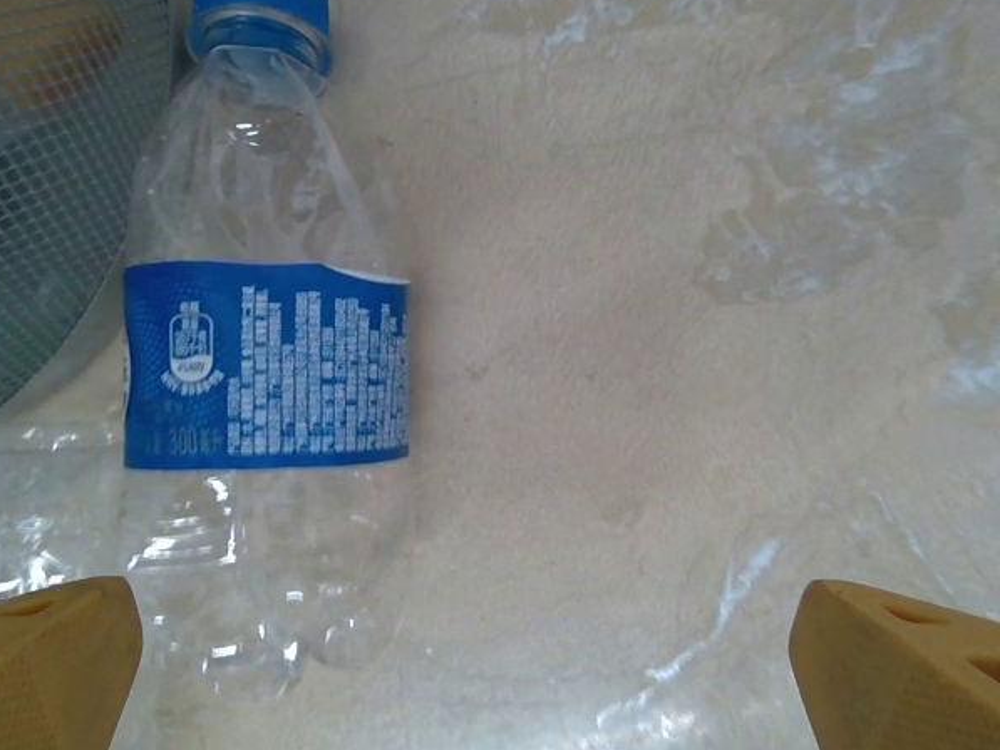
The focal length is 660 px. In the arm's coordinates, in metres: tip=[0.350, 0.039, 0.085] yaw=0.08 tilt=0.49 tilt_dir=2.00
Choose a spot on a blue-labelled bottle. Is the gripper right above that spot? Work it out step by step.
Blue-labelled bottle: at (268, 498)
Spot straight below the gripper: (518, 504)
Gap right in the picture: about -0.044 m
Gap up in the picture: about 0.009 m
Picture right, in the arm's axes = (cos(yaw), sin(yaw)) = (cos(0.08), sin(0.08)) = (0.997, 0.080)
Picture up, in the arm's axes = (-sin(yaw), cos(yaw)) = (-0.080, 0.997)
Move = gap right * picture right + gap up * picture up = -0.044 * (0.997, 0.080) + 0.009 * (-0.080, 0.997) = (-0.045, 0.005) m
New position = tip + move = (0.350, 0.039) + (-0.045, 0.005) = (0.305, 0.044) m
Distance to move = sqrt((-0.045)^2 + 0.005^2) = 0.045 m
Lined up (within 0.02 m)? 0.045 >= 0.02, so no
